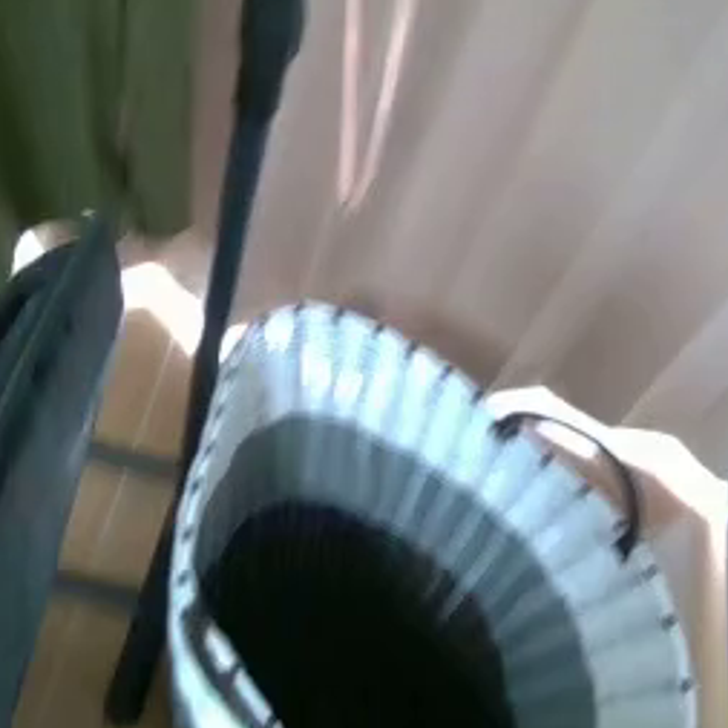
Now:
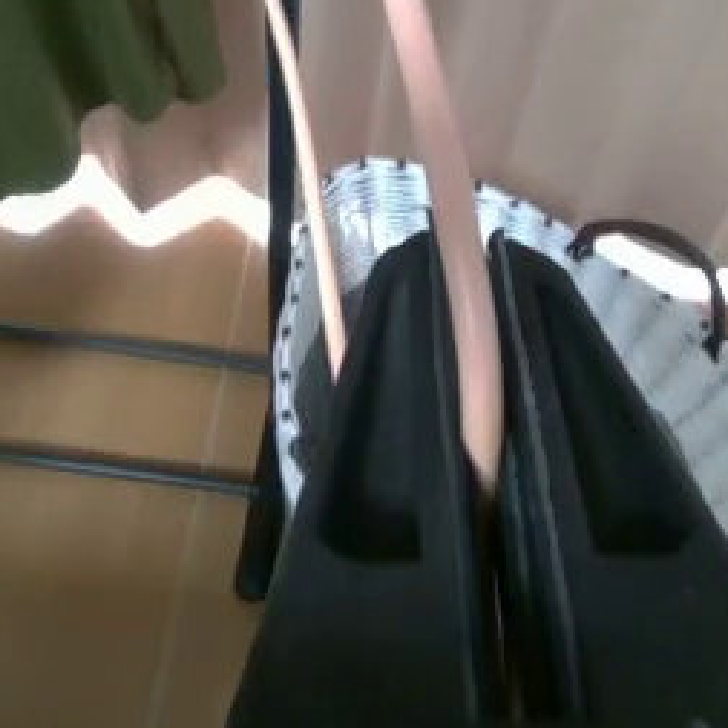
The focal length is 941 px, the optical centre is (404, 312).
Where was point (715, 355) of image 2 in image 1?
[624, 557]
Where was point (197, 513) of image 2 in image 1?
[74, 621]
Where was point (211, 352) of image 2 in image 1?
[115, 449]
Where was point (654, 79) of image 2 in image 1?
[601, 246]
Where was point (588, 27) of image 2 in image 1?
[545, 190]
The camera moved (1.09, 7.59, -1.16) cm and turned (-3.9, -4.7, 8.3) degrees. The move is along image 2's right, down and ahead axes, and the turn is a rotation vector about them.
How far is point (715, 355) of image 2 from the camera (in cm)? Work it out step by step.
Match in image 1: (624, 557)
Lens distortion: small
Corrected for the turn = (624, 557) rotated by (3.9, 4.7, -8.3) degrees = (732, 455)
Disparity in y = 455 - 355 = 100 px
Pixels from centre = 455 - 312 = 143 px
Depth = (focal length * move down - pixels from centre * move ahead) / disparity = (941 * 7.59 - 143 * (-1.16)) / 100 = (7142.19 - (-165.88)) / 100 = 7308.07 / 100 = 73.1 cm
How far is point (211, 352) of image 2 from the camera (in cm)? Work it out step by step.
Match in image 1: (115, 449)
Lens distortion: small
Corrected for the turn = (115, 449) rotated by (3.9, 4.7, -8.3) degrees = (217, 416)
Disparity in y = 416 - 352 = 64 px
Pixels from centre = 416 - 312 = 104 px
Depth = (focal length * move down - pixels from centre * move ahead) / disparity = (941 * 7.59 - 104 * (-1.16)) / 64 = (7142.19 - (-120.64)) / 64 = 7262.83 / 64 = 113.5 cm
